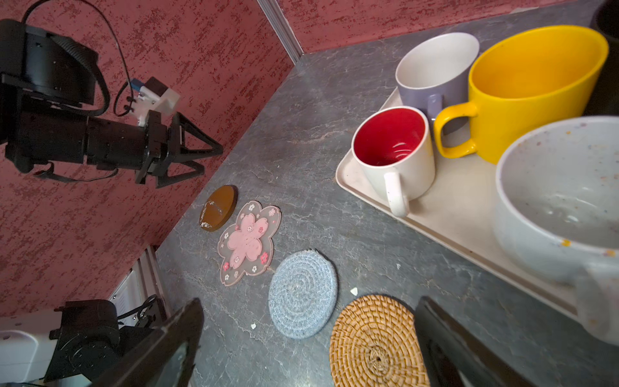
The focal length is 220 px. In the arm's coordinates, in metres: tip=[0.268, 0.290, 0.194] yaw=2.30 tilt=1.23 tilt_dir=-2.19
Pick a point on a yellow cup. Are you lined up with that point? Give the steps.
Yellow cup: pixel (534, 77)
Where the gripper would land if it went straight down: (401, 350)
Error right in the picture: about 0.200 m
Error up in the picture: about 0.194 m
Picture right, in the arm's axes = (cos(yaw), sin(yaw)) = (cos(2.30), sin(2.30)) = (-0.666, 0.746)
Picture up, in the arm's axes = (-sin(yaw), cos(yaw)) = (-0.746, -0.666)
Move = error right * picture right + error up * picture up = 0.200 * (-0.666, 0.746) + 0.194 * (-0.746, -0.666) = (-0.278, 0.020) m
Goal = tip + move = (0.268, 0.290) + (-0.278, 0.020) = (-0.010, 0.310) m
Distance to move = sqrt((-0.278)^2 + 0.020^2) = 0.279 m
Lined up (within 0.02 m)? 0.279 >= 0.02, so no
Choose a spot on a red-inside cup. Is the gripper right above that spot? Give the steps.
Red-inside cup: pixel (390, 134)
Where the gripper would land if it went straight down: (401, 350)
Error right in the picture: about 0.060 m (measured in the arm's xy plane; from this camera angle, the point appears left of the landing spot)
Error up in the picture: about 0.209 m
Picture right, in the arm's axes = (cos(yaw), sin(yaw)) = (cos(2.30), sin(2.30)) = (-0.666, 0.746)
Picture up, in the arm's axes = (-sin(yaw), cos(yaw)) = (-0.746, -0.666)
Move = error right * picture right + error up * picture up = 0.060 * (-0.666, 0.746) + 0.209 * (-0.746, -0.666) = (-0.196, -0.094) m
Goal = tip + move = (0.268, 0.290) + (-0.196, -0.094) = (0.072, 0.196) m
Distance to move = sqrt((-0.196)^2 + (-0.094)^2) = 0.217 m
Lined up (within 0.02 m)? 0.217 >= 0.02, so no
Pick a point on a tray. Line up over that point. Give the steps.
Tray: pixel (452, 214)
Where the gripper would land if it went straight down: (401, 350)
Error right in the picture: about 0.090 m
Error up in the picture: about 0.114 m
Picture right, in the arm's axes = (cos(yaw), sin(yaw)) = (cos(2.30), sin(2.30)) = (-0.666, 0.746)
Picture up, in the arm's axes = (-sin(yaw), cos(yaw)) = (-0.746, -0.666)
Move = error right * picture right + error up * picture up = 0.090 * (-0.666, 0.746) + 0.114 * (-0.746, -0.666) = (-0.145, -0.009) m
Goal = tip + move = (0.268, 0.290) + (-0.145, -0.009) = (0.123, 0.281) m
Distance to move = sqrt((-0.145)^2 + (-0.009)^2) = 0.145 m
Already lined up (within 0.02 m)? 0.145 >= 0.02, so no
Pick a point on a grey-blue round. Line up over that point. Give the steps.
Grey-blue round: pixel (304, 282)
Where the gripper would land if it went straight down: (401, 350)
Error right in the picture: about -0.106 m
Error up in the picture: about 0.078 m
Picture right, in the arm's axes = (cos(yaw), sin(yaw)) = (cos(2.30), sin(2.30)) = (-0.666, 0.746)
Picture up, in the arm's axes = (-sin(yaw), cos(yaw)) = (-0.746, -0.666)
Move = error right * picture right + error up * picture up = -0.106 * (-0.666, 0.746) + 0.078 * (-0.746, -0.666) = (0.012, -0.131) m
Goal = tip + move = (0.268, 0.290) + (0.012, -0.131) = (0.280, 0.159) m
Distance to move = sqrt(0.012^2 + (-0.131)^2) = 0.132 m
Already lined up (within 0.02 m)? 0.132 >= 0.02, so no
